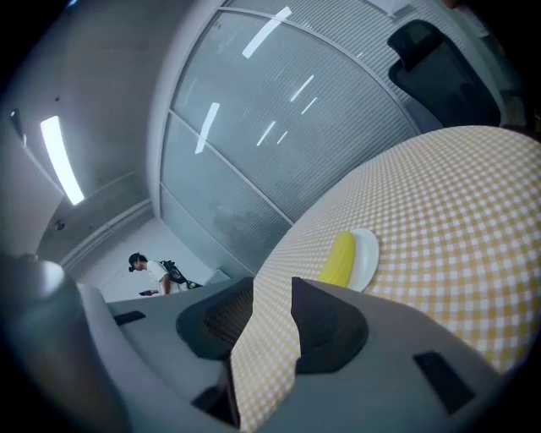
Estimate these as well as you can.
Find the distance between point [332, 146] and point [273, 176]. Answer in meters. roughly 0.430 m
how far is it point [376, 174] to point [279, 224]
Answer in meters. roughly 0.807 m
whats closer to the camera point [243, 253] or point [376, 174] point [376, 174]
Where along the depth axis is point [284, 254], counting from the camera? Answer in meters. roughly 0.551 m
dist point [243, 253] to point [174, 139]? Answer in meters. roughly 1.505 m
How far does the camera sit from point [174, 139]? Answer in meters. roughly 1.014 m
